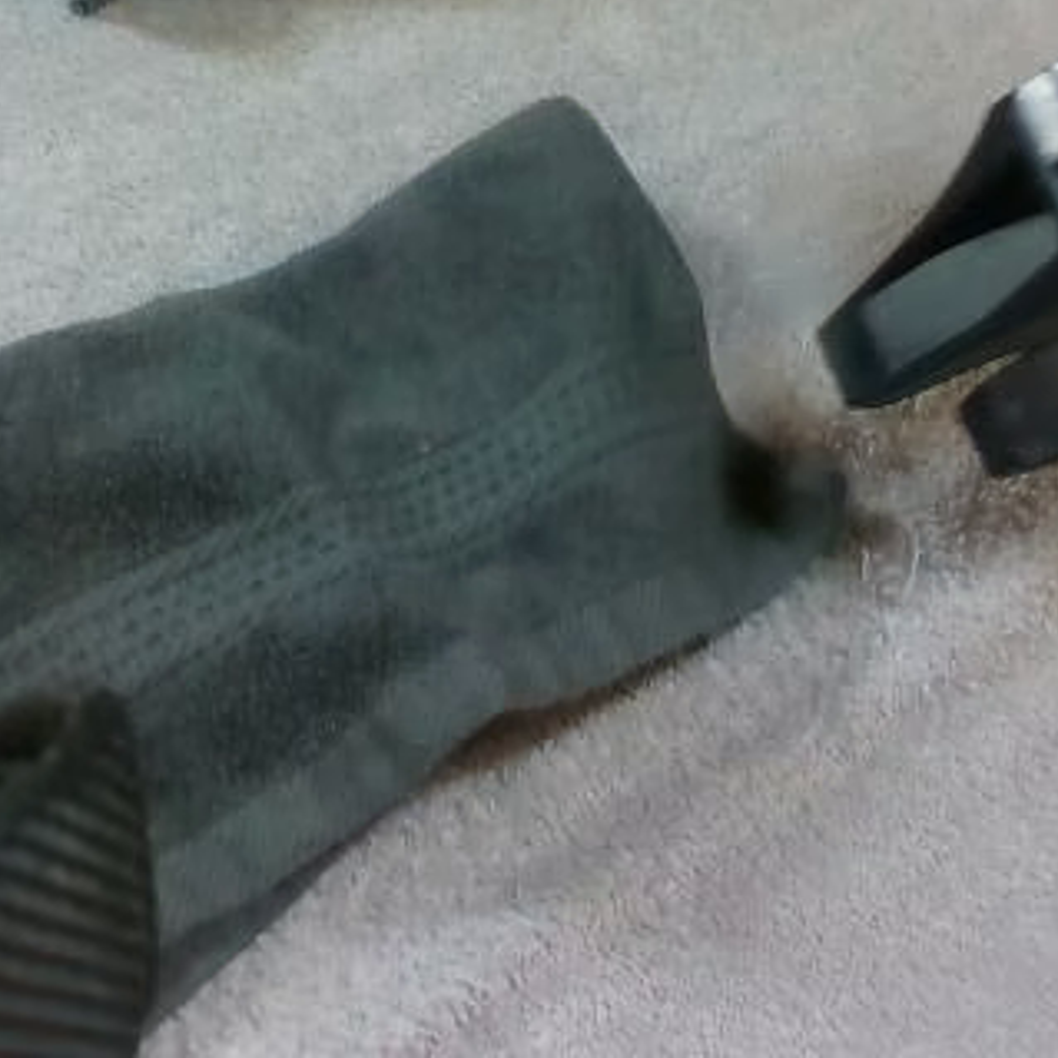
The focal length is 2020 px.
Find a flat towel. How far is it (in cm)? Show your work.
Location: (230, 499)
Edge pixels: (37, 335), (352, 838)
Size in pixels = sqrt((352 - 37)**2 + (838 - 335)**2) = 593 px
True size ~ 13.7 cm
Distance from the camera = focal length * true size / size in pixels = 2020 * 13.7 / 593 = 46.7 cm
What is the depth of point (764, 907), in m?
0.43
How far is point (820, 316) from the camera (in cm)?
55.4
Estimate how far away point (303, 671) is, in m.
0.44
